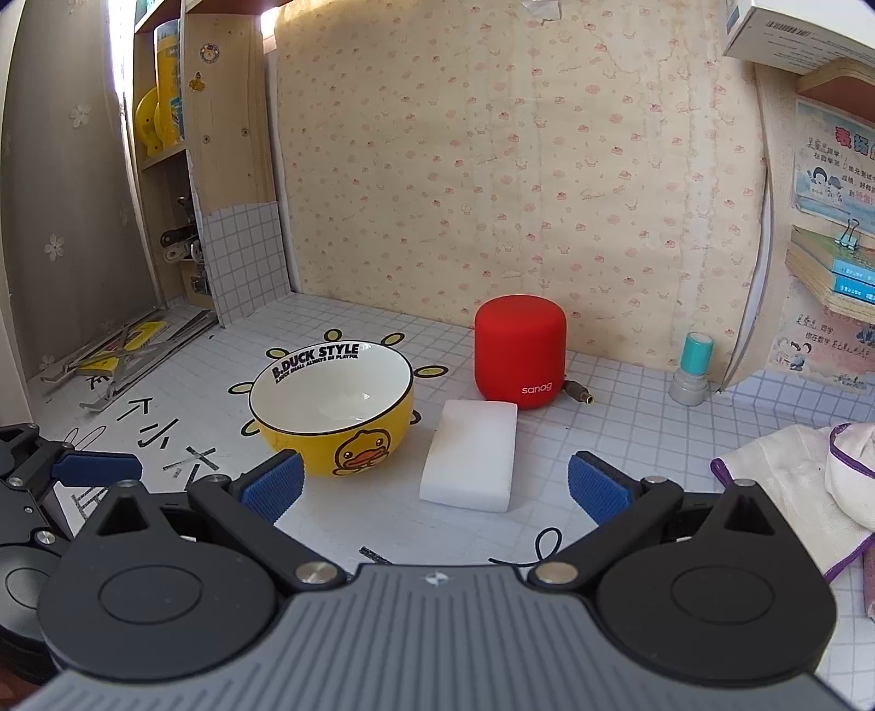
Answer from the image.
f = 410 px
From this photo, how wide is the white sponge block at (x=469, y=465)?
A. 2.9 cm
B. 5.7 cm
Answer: B
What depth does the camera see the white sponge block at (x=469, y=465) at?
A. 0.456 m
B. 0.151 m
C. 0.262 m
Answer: C
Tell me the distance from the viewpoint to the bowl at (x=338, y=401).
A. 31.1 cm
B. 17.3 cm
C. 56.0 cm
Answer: A
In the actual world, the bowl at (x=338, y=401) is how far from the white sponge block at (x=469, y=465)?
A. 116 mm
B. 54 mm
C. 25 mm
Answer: A
